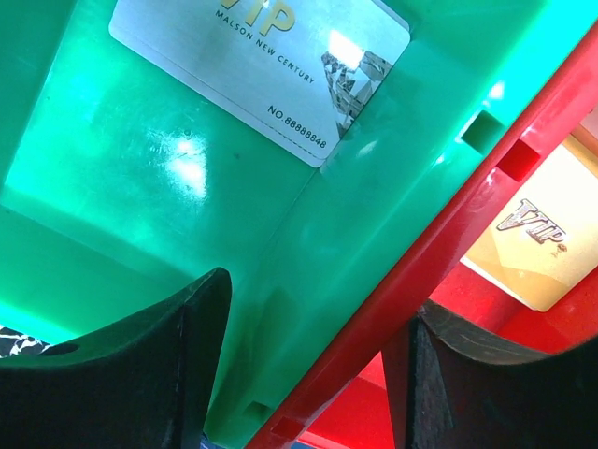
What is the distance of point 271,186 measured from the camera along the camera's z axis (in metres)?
0.17

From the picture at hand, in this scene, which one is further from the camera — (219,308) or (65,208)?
(65,208)

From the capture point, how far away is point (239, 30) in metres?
0.14

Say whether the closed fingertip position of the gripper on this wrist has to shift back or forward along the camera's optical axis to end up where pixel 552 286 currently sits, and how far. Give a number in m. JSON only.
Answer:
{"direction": "forward", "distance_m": 0.021}

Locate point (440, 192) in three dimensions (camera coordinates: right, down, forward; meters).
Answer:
(0.030, -0.007, 0.085)

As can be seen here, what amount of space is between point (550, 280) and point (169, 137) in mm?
169

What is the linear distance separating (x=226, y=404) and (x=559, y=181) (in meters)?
0.14

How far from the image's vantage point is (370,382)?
0.686 feet

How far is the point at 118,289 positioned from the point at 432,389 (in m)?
0.13

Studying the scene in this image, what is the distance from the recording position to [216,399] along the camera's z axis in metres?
0.13

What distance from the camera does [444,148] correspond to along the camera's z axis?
8.1 centimetres

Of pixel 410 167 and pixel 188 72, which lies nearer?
pixel 410 167

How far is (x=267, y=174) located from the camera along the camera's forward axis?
164 millimetres

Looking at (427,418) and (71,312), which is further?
(71,312)

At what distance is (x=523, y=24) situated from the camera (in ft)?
0.24

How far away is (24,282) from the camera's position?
143 mm

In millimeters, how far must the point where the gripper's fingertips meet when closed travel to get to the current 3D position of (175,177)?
63

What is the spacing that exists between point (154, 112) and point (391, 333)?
116 millimetres

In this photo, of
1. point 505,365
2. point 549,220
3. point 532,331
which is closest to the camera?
point 505,365

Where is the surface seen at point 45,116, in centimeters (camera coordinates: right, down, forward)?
(-9.2, -3.9, 15.2)

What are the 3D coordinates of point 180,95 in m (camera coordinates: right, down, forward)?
(-0.043, -0.047, 0.152)

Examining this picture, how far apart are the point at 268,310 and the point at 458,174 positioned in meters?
0.07

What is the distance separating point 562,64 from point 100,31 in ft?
0.47

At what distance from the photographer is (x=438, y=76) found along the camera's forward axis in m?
0.10

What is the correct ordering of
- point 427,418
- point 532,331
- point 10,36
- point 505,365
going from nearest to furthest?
point 505,365 < point 427,418 < point 10,36 < point 532,331

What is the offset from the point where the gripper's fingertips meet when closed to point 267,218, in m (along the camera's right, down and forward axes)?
(-0.013, -0.022, 0.021)

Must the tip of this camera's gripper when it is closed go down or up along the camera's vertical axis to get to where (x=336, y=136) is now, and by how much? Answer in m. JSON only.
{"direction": "up", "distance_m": 0.052}
